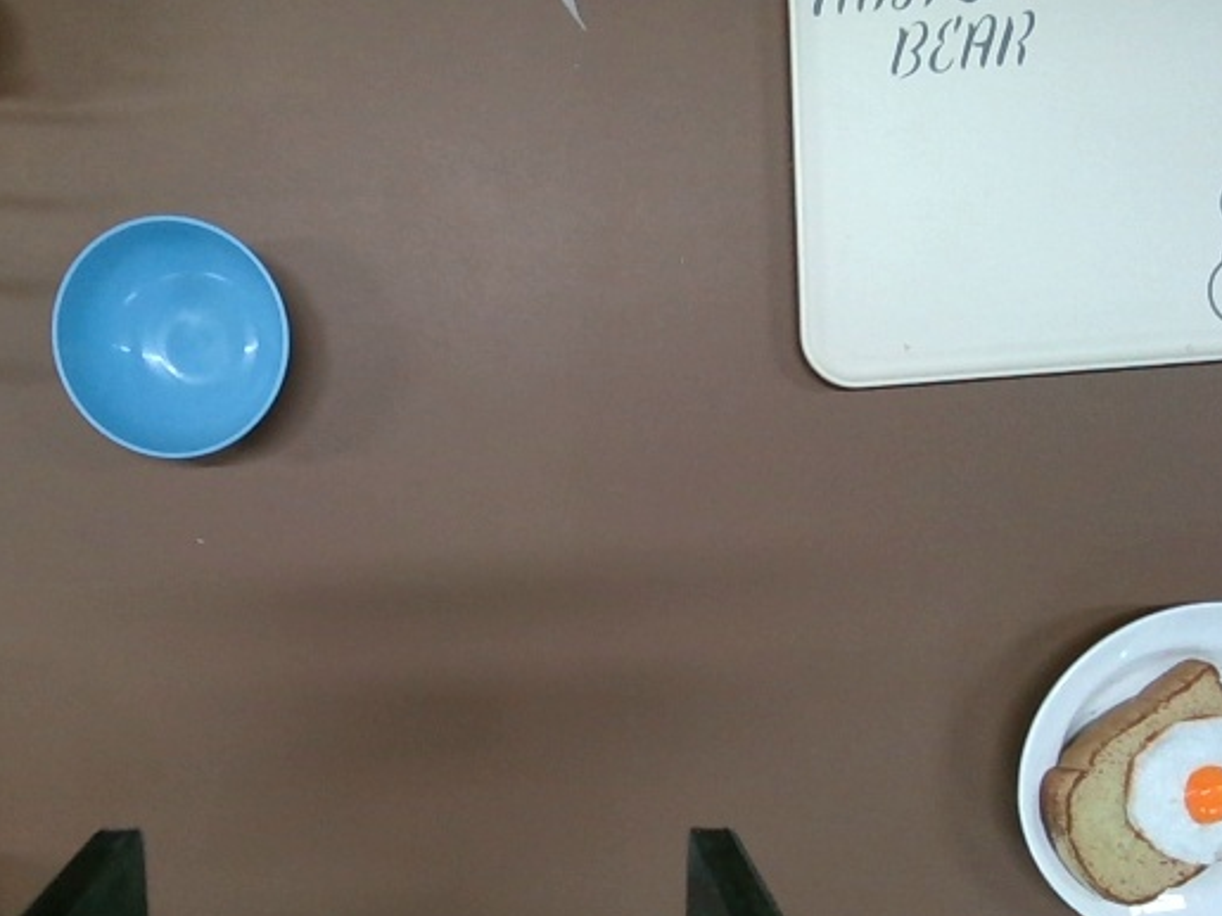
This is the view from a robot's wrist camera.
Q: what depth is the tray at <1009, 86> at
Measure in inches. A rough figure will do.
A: 21 inches or so.
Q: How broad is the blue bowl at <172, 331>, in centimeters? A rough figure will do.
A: The blue bowl at <172, 331>: about 13 centimeters.
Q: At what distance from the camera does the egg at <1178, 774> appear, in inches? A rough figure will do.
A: Around 22 inches.
